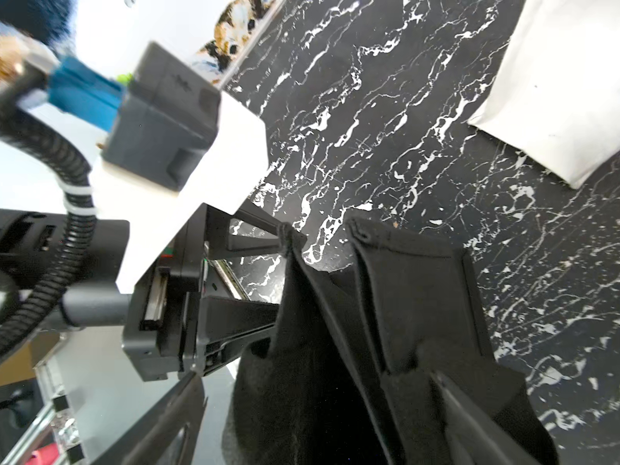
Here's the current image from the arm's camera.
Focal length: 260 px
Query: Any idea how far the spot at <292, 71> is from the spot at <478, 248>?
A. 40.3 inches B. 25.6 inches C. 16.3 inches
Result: C
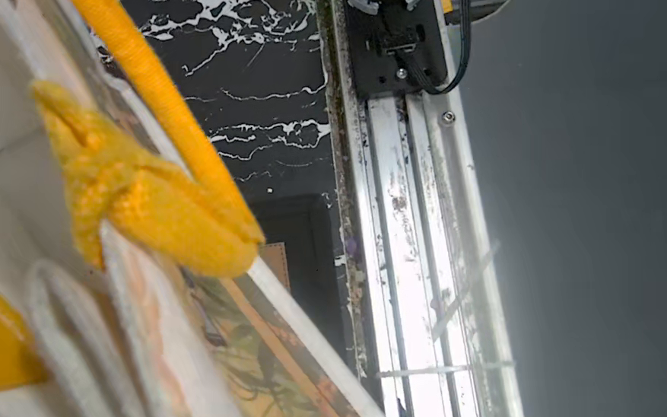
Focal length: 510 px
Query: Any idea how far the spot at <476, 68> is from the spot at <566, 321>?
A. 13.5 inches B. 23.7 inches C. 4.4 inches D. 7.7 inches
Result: D
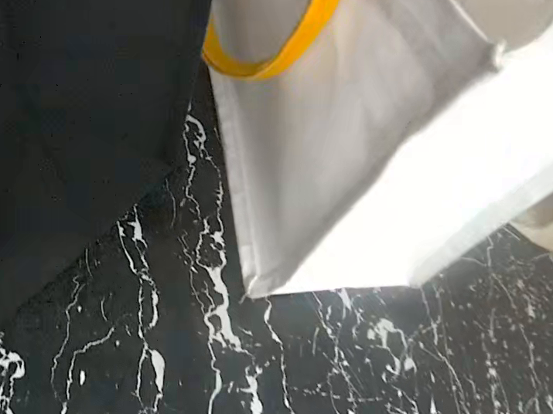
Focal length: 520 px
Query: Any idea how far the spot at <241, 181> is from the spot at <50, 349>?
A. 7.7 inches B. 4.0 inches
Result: A
